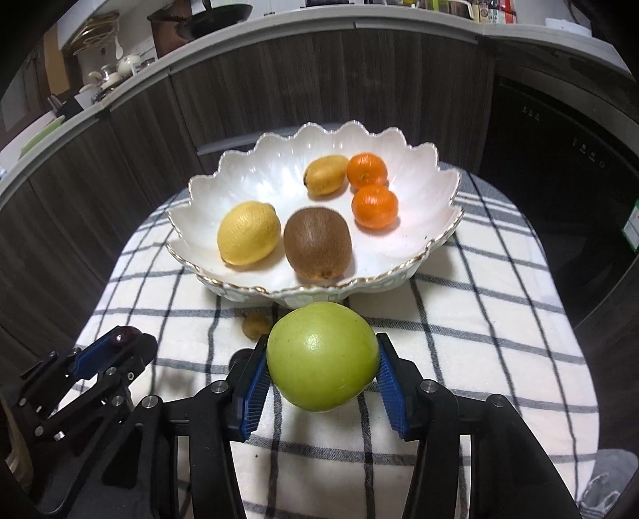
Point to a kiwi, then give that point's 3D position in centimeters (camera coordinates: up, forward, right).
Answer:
(318, 242), at (2.3, 18.0, -0.4)

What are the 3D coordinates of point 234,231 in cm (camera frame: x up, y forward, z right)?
(3.6, 19.6, -7.5)

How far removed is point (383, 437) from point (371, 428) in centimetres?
1.0

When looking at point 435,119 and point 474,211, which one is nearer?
point 474,211

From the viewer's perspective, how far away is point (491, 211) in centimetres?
25.4

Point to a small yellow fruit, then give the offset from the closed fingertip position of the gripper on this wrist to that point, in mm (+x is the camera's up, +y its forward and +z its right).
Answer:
(326, 175), offset (149, 135, 2)

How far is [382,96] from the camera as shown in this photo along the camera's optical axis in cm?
55.9

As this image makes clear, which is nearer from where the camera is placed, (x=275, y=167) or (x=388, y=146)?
(x=388, y=146)

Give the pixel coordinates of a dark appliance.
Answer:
[559,168]

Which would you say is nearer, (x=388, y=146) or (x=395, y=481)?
(x=395, y=481)

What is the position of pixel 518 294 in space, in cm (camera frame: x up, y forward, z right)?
(-1.9, 17.9, 18.4)

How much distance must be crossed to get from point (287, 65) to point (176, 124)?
1.439 feet

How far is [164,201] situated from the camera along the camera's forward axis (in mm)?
904

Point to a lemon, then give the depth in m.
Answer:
(249, 232), 0.196 m

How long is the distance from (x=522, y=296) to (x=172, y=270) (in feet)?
1.235

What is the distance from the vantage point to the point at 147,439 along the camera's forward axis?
0.044m

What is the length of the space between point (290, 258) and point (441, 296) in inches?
5.12

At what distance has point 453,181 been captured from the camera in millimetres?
186

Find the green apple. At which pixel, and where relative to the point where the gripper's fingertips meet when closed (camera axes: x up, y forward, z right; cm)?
(322,356), offset (0.7, -4.4, -0.1)

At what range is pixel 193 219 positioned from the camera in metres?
0.230

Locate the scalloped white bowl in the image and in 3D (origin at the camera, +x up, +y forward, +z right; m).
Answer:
(256,172), at (0.137, 0.301, -0.090)

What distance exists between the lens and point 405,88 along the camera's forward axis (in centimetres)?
52.9

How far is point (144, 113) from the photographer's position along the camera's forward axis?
571 mm
